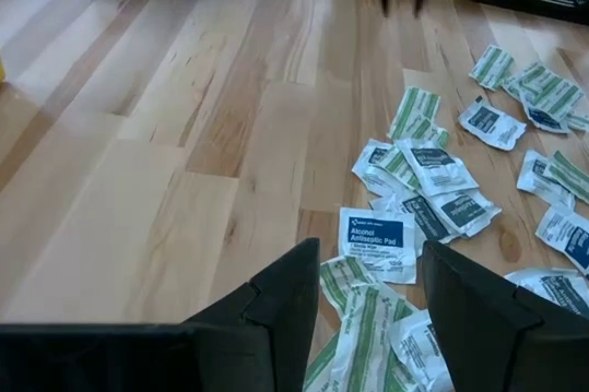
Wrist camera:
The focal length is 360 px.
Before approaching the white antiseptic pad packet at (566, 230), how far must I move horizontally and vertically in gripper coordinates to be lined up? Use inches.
Move 6.3 inches right and 2.4 inches down.
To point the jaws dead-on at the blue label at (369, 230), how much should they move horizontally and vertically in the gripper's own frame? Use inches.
Shift 0.3 inches right and 1.8 inches down.
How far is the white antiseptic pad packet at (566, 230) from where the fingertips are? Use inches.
Close to 9.0 inches.
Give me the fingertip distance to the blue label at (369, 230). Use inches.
5.1 inches.
